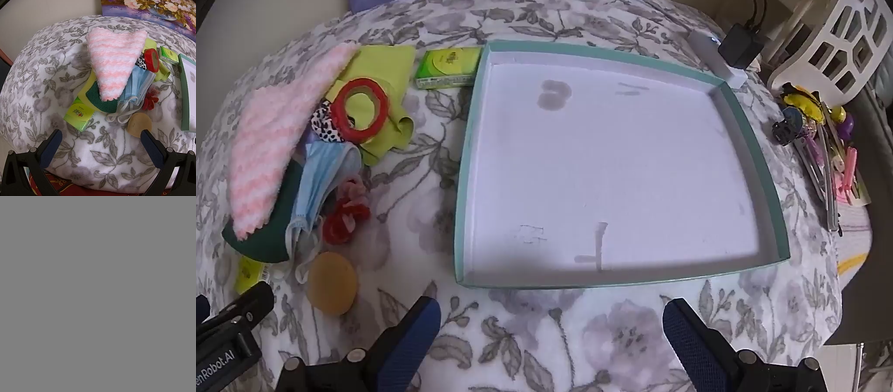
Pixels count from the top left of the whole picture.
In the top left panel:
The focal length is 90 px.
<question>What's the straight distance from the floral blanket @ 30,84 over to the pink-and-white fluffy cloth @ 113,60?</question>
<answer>I'd say 0.282 metres.</answer>
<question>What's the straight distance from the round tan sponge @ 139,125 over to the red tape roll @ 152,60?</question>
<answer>I'd say 0.135 metres.</answer>
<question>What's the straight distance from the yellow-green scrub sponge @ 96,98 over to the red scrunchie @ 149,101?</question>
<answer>I'd say 0.108 metres.</answer>
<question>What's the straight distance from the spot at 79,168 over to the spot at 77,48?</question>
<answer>I'd say 0.323 metres.</answer>
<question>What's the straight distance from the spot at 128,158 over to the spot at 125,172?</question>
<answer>I'd say 0.035 metres.</answer>
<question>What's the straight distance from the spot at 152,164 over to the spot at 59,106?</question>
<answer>I'd say 0.250 metres.</answer>
